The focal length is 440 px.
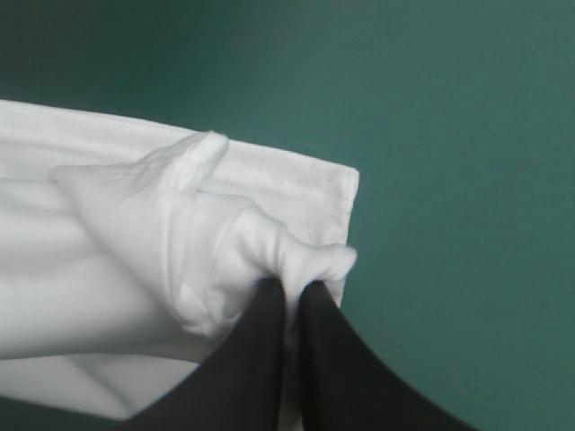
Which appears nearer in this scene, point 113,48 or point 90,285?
point 90,285

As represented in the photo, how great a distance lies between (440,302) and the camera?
9.59 inches

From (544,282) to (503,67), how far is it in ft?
0.407

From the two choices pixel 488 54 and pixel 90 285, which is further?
pixel 488 54

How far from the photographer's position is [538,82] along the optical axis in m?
0.260

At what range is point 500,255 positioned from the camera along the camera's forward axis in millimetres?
248

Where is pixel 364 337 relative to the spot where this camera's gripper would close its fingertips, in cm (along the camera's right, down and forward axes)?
(4.0, 4.5, 11.7)

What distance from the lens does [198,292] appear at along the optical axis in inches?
5.15

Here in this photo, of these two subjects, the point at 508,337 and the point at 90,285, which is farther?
the point at 508,337

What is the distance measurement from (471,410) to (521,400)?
0.028 meters

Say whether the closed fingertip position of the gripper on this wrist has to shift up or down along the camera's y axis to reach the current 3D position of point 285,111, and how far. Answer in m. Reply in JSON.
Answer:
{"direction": "up", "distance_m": 0.080}

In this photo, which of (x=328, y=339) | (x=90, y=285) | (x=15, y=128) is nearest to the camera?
(x=328, y=339)

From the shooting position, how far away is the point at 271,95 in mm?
254

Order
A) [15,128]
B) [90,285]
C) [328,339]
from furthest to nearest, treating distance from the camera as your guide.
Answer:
1. [15,128]
2. [90,285]
3. [328,339]

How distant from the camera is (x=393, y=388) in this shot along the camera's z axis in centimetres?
7.1

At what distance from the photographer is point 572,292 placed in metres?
0.246

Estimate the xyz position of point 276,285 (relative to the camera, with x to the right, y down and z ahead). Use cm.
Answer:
(-0.3, 2.3, 11.4)

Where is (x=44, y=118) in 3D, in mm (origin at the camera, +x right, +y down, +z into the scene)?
(-120, -38, 222)

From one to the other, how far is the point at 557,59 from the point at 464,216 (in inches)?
4.29

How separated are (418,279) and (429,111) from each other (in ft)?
0.315

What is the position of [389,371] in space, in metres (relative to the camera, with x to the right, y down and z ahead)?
(0.017, 0.030, 0.076)

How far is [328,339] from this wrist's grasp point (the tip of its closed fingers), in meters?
0.036

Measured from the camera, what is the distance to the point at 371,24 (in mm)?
261

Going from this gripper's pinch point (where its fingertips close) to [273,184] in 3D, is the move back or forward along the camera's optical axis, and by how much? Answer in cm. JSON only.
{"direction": "forward", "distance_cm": 10.5}

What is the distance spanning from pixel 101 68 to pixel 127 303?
0.520ft

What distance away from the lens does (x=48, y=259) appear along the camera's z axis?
14.4 centimetres

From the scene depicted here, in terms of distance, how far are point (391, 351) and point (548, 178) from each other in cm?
13.2
